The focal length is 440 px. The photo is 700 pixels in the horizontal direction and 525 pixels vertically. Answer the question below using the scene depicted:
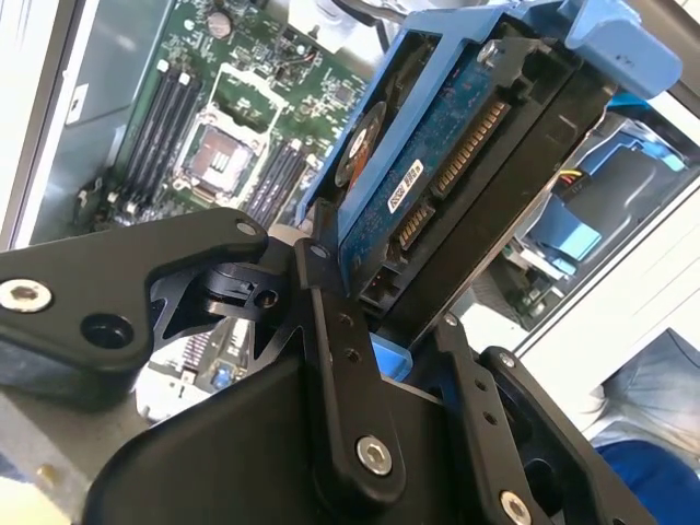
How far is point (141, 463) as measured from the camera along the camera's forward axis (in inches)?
2.22

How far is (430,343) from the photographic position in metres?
0.117

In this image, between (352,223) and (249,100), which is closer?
(352,223)

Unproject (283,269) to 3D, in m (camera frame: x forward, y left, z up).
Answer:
(0.112, 0.017, -0.002)

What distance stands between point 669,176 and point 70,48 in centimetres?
43.1

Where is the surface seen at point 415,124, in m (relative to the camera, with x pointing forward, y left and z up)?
(0.126, -0.019, 0.040)

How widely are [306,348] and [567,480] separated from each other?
0.201 feet

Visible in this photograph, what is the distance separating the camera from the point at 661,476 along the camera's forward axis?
86.5cm

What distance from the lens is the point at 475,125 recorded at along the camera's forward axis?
10.1 centimetres

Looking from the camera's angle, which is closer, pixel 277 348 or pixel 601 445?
pixel 277 348

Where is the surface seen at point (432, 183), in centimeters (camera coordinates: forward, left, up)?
(10.7, -2.1, 1.9)

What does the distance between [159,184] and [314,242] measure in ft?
1.309

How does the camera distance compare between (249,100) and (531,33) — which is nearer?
(531,33)

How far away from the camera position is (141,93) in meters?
0.421

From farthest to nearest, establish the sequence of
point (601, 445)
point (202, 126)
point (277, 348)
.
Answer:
point (601, 445) → point (202, 126) → point (277, 348)

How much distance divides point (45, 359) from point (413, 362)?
0.086 meters

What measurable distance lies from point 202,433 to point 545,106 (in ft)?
0.297

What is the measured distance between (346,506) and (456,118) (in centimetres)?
8.8

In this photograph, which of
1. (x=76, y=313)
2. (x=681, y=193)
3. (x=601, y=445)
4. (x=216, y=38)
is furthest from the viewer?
(x=601, y=445)

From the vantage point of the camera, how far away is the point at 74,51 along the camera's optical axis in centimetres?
27.3

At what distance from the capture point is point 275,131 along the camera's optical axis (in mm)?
435

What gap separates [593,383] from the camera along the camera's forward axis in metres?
0.642

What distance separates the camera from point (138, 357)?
0.066 m
